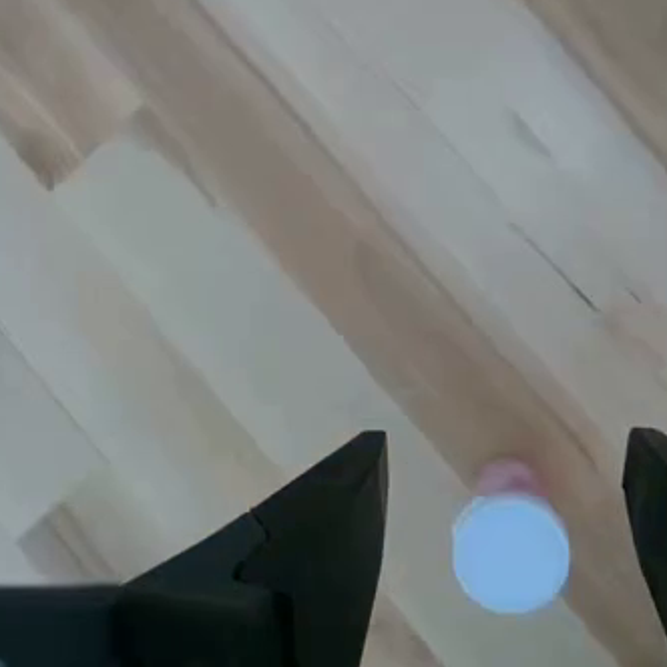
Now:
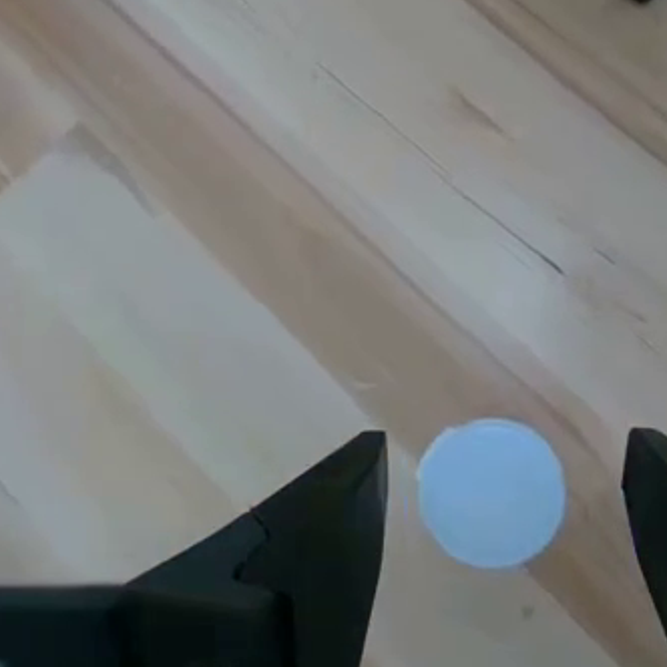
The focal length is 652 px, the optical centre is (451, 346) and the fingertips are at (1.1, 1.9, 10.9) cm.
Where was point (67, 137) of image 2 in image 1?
[132, 119]
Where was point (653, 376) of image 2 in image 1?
[663, 413]
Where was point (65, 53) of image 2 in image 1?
[127, 29]
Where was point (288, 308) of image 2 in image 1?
[339, 314]
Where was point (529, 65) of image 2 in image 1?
[587, 89]
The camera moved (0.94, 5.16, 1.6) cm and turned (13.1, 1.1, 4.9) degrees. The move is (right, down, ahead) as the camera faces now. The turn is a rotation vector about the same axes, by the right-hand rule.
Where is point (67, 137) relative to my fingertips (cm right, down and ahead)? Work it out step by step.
In image 1: (132, 119)
Lens distortion: small
Without the rotation = (132, 119) rotated by (-13.1, -1.1, -4.9) degrees = (120, 302)
Parallax in y = 302 - 137 = 165 px
Pixels from centre = 302 - 346 = -44 px
Depth = (focal length · move down - pixels from centre · move ahead) / parallax = (652 · 5.16 - (-44) · 1.6) / 165 = (3364.32 - (-70.4)) / 165 = 3434.72 / 165 = 20.8 cm
Right of the camera ≈ -12.4 cm
Down from the camera ≈ -6.8 cm
Offset = (right, down, depth) - fingertips = (-12.4, -6.8, 20.8) - (1.1, 1.9, 10.9) = (-13.5, -8.7, 9.9) cm
Between the fingers? no
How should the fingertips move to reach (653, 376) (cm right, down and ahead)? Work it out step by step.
In image 1: (663, 413)
Lens distortion: small
Without the rotation = (663, 413) rotated by (-13.1, -1.1, -4.9) degrees = (671, 550)
Parallax in y = 550 - 376 = 174 px
Pixels from centre = 550 - 346 = 204 px
Depth = (focal length · move down - pixels from centre · move ahead) / parallax = (652 · 5.16 - 204 · 1.6) / 174 = (3364.32 - 326.4) / 174 = 3037.92 / 174 = 17.5 cm
Right of the camera = (x - centre x) · depth / focal length = (653 - 451) · 17.5 / 652 = 5.4 cm
Down from the camera = (y - centre y) · depth / focal length = (376 - 346) · 17.5 / 652 = 0.8 cm
Offset = (right, down, depth) - fingertips = (5.4, 0.8, 17.5) - (1.1, 1.9, 10.9) = (4.3, -1.1, 6.6) cm
Between the fingers? no
